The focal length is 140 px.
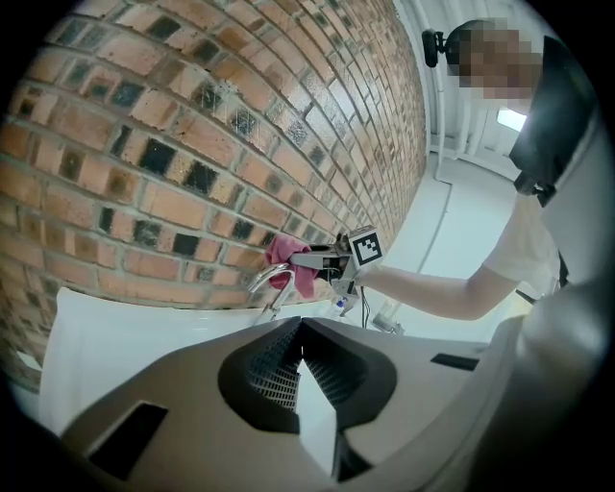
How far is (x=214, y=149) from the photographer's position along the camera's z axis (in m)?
0.190

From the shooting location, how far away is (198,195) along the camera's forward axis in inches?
8.14

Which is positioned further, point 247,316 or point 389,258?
point 389,258

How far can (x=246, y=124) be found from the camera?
20.0 centimetres

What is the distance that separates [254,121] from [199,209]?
0.602ft

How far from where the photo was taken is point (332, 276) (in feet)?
0.999

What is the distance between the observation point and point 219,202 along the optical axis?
0.776 feet

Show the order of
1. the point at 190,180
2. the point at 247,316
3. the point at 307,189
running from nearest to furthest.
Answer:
the point at 190,180
the point at 307,189
the point at 247,316

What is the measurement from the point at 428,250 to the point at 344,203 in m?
1.331

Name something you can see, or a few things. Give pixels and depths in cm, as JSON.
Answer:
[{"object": "faucet", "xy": [265, 275], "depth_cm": 27.3}]

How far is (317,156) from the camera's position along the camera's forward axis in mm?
329

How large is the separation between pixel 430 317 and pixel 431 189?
1.363m

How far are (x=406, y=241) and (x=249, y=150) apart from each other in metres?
1.616

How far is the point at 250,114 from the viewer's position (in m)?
0.194

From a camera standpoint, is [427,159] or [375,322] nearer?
[375,322]

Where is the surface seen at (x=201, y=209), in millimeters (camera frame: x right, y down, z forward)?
(-184, -59, 220)

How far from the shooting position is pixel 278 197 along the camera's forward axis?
315mm

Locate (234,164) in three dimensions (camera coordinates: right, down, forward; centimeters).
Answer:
(-12.5, -13.9, 22.4)
